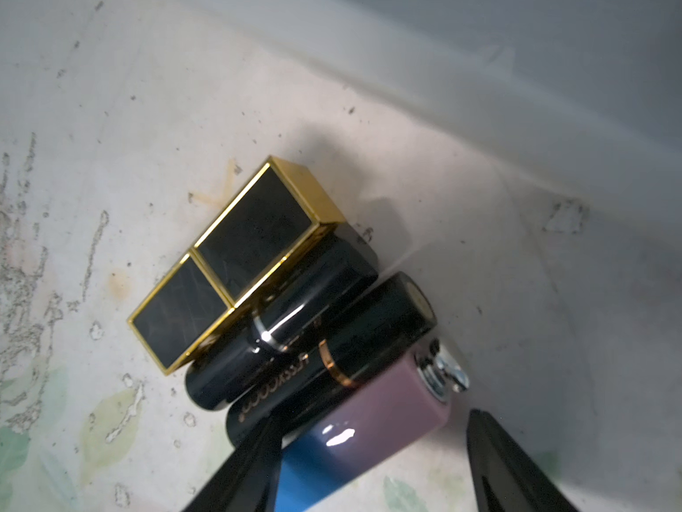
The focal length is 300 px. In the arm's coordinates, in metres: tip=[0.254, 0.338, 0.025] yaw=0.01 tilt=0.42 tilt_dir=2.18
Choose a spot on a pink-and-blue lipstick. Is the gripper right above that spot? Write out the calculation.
Pink-and-blue lipstick: pixel (375, 418)
Spot straight below the gripper: (369, 426)
Error right in the picture ≈ 0.003 m
Error up in the picture ≈ 0.006 m
Picture right, in the arm's axes = (cos(yaw), sin(yaw)) = (cos(0.01), sin(0.01)) = (1.000, 0.010)
Picture up, in the arm's axes = (-sin(yaw), cos(yaw)) = (-0.010, 1.000)
Move = error right * picture right + error up * picture up = 0.003 * (1.000, 0.010) + 0.006 * (-0.010, 1.000) = (0.003, 0.006) m
New position = tip + move = (0.254, 0.338) + (0.003, 0.006) = (0.257, 0.344) m
Length of the move = sqrt(0.003^2 + 0.006^2) = 0.007 m
Lined up (within 0.02 m)? 0.007 < 0.02, so yes
